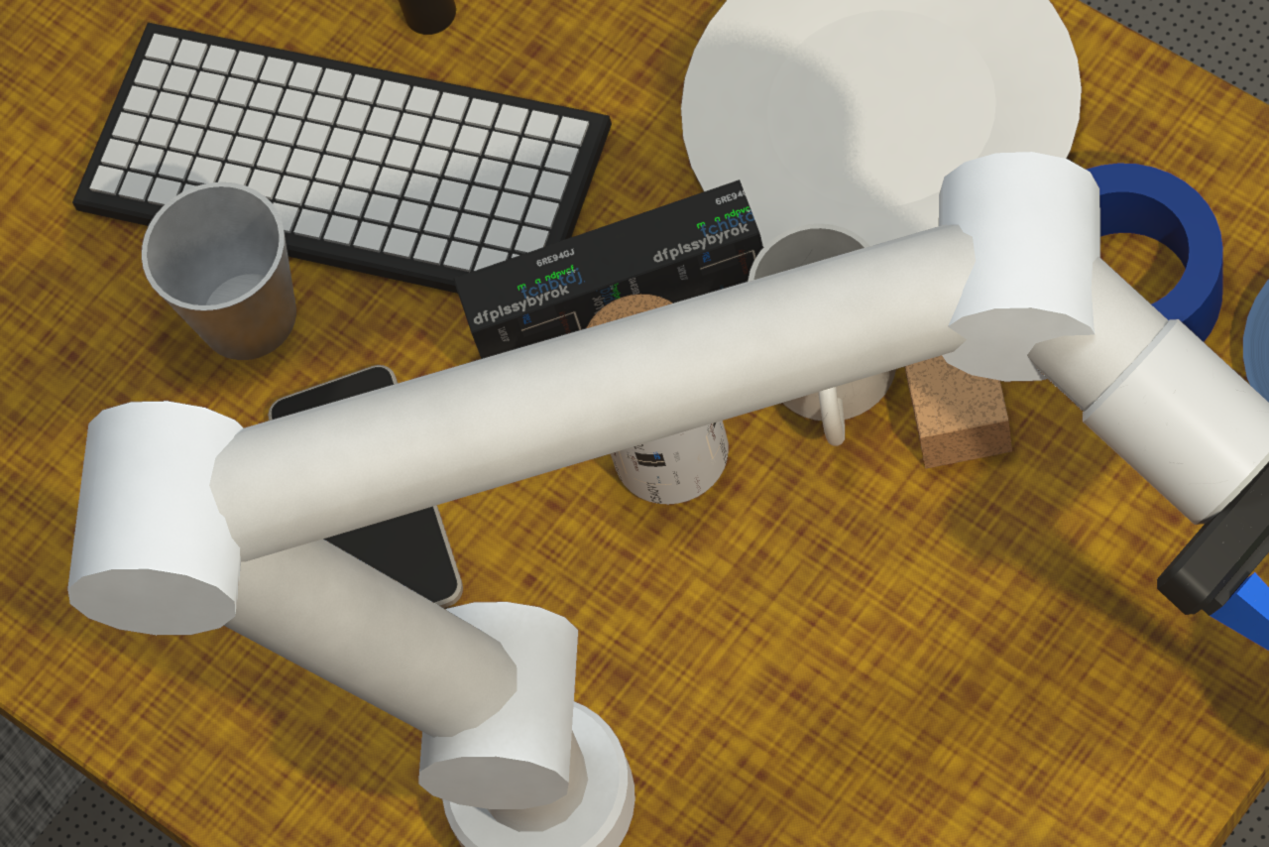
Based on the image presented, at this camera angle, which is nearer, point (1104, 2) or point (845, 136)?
point (845, 136)

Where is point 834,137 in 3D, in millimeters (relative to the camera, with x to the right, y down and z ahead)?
(118, -168, 2209)

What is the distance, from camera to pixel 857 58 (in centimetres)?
223.0

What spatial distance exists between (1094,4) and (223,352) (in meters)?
1.31

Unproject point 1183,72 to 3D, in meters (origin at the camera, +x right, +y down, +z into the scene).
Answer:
(0.321, -0.205, 2.199)

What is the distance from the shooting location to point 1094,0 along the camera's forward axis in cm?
329.4

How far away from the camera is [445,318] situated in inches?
86.49

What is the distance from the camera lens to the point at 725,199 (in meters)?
2.10

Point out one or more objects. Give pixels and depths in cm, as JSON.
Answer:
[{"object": "plate", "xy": [871, 104], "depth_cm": 221.5}]

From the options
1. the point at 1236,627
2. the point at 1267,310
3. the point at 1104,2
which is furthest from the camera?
the point at 1104,2

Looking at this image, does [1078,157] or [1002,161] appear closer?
[1002,161]

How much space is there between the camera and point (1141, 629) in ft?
6.72

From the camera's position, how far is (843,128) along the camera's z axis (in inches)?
87.03

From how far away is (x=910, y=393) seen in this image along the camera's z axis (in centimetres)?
210.4

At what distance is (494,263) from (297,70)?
188 millimetres

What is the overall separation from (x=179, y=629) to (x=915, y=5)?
711 mm

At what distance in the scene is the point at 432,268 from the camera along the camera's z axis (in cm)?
219.7

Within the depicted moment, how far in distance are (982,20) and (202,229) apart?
476 millimetres
